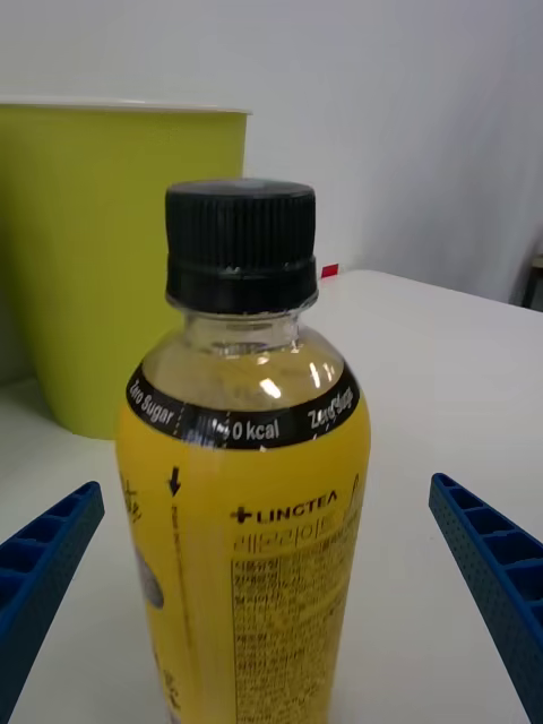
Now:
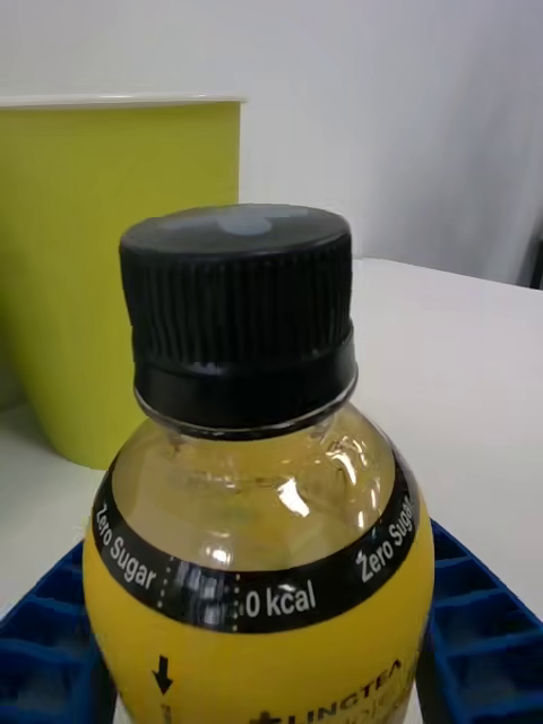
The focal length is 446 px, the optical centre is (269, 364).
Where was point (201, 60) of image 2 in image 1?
[213, 75]
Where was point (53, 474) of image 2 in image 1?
[55, 442]
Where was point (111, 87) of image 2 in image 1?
[129, 94]
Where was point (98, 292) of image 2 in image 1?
[111, 272]
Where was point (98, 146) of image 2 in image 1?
[121, 143]
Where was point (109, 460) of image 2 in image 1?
[107, 432]
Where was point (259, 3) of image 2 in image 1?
[269, 27]
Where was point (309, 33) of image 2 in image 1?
[313, 56]
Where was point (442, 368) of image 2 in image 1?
[421, 368]
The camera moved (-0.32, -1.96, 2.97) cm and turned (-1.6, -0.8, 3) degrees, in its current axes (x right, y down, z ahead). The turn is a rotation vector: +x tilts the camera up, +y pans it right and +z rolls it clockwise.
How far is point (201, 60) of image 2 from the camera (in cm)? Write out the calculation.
In image 1: (213, 75)
Lens distortion: small
With the camera's turn undone = (213, 75) rotated by (1.6, 0.8, -3) degrees = (203, 61)
Disparity in x = 203 - 201 = 2 px, too small to triangulate
Estimated depth ~ 41.1 cm
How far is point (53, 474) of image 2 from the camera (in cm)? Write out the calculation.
In image 1: (55, 442)
Lens distortion: small
With the camera's turn undone = (55, 442) rotated by (1.6, 0.8, -3) degrees = (68, 440)
Disparity in y = 440 - 474 = -34 px
Pixels from centre = 440 - 364 = 76 px
Depth = (focal length * move down - pixels from centre * move ahead) / disparity = (446 * (-1.96) - 76 * 2.97) / (-34) = (-874.16 - 225.72) / (-34) = -1099.88 / (-34) = 32.3 cm
